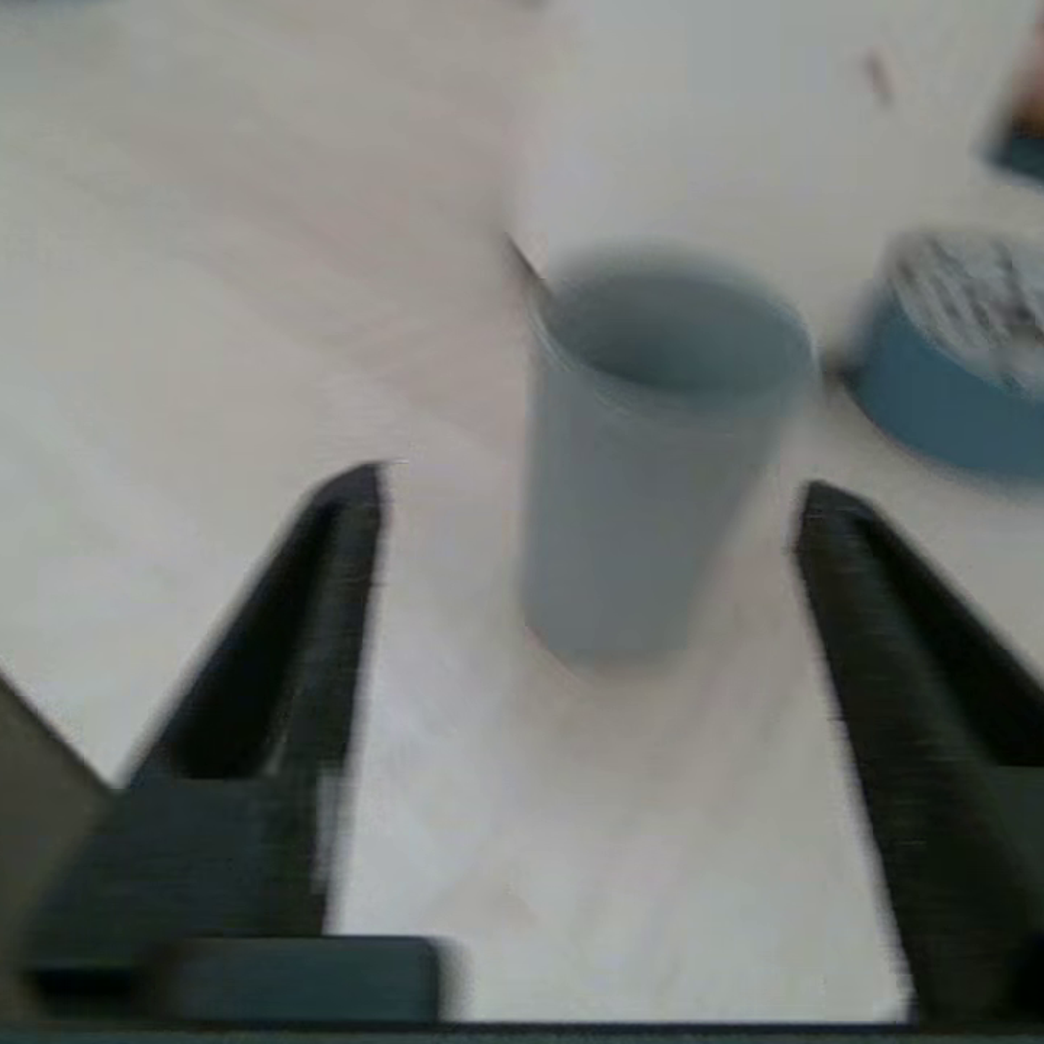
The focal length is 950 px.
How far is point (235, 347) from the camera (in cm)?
45.5
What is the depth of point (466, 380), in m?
0.448
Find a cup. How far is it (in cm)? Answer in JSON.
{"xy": [654, 450], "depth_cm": 25.4}
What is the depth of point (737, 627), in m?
0.348
